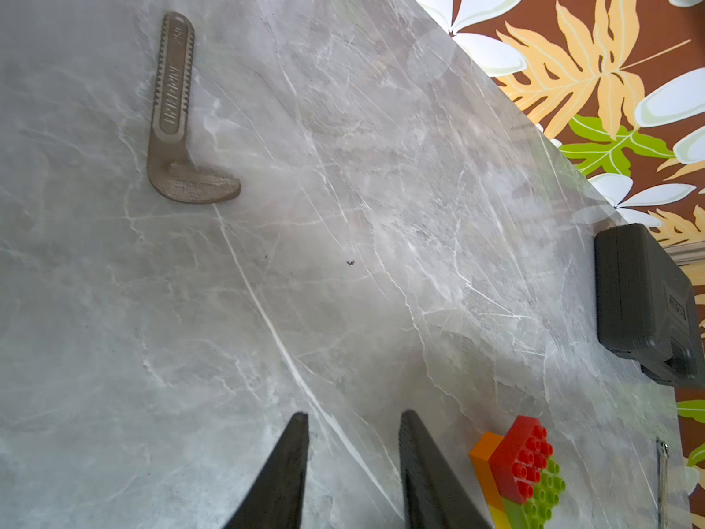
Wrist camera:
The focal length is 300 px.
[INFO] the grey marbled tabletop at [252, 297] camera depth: 19.9 centimeters.
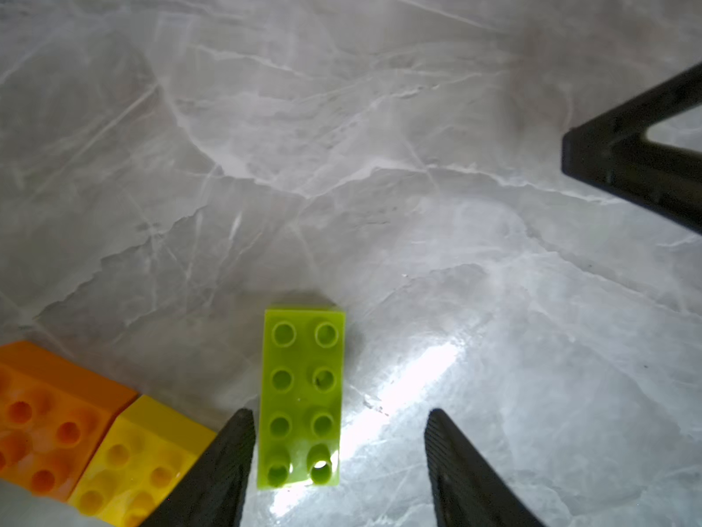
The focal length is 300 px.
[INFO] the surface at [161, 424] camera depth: 11.2 centimeters.
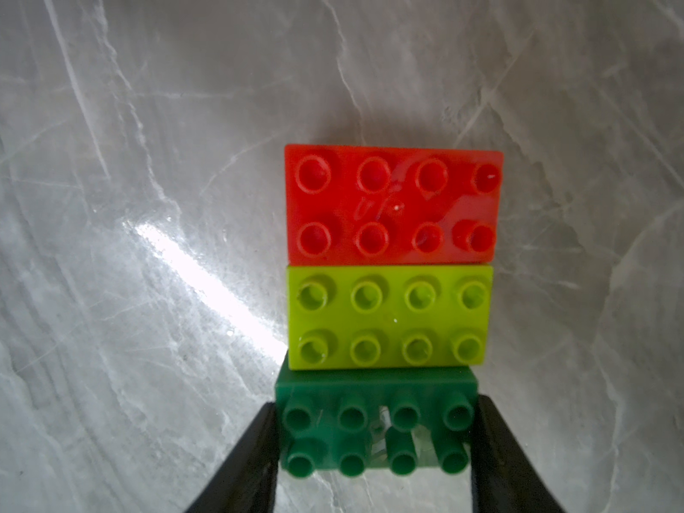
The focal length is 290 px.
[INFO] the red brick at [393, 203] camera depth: 8.2 centimeters.
